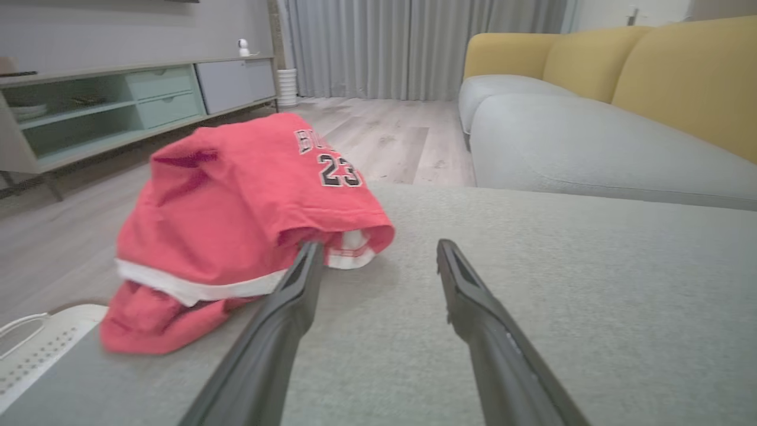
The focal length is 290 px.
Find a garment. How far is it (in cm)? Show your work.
Position in the image: (253, 191)
Endpoints: (182, 140), (254, 299)
Size in the image = sqrt((254 - 182)^2 + (299 - 140)^2) = 175 px
True size ≈ 12.9 cm
Depth = focal length * true size / size in the image = 290 * 12.9 / 175 = 21.4 cm
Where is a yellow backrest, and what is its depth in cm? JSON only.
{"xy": [687, 83], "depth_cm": 86.8}
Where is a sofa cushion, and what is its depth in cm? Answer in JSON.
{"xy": [556, 144], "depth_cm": 64.7}
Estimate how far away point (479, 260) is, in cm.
25.3
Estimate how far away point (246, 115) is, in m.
2.613
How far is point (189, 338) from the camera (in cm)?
19.2
